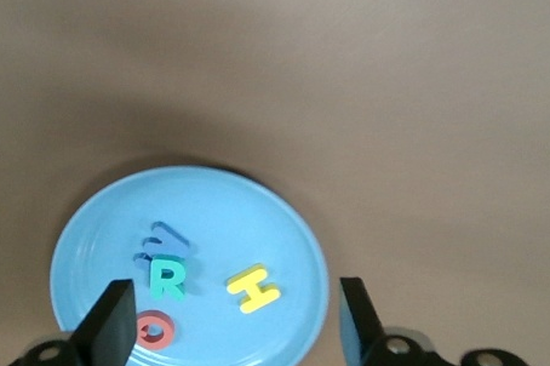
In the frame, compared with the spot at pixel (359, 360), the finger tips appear higher.
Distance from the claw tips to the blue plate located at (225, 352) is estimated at 242 mm.
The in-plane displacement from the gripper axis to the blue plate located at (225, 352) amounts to 21 mm left and 145 mm down.
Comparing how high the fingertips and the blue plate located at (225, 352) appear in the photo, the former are higher.
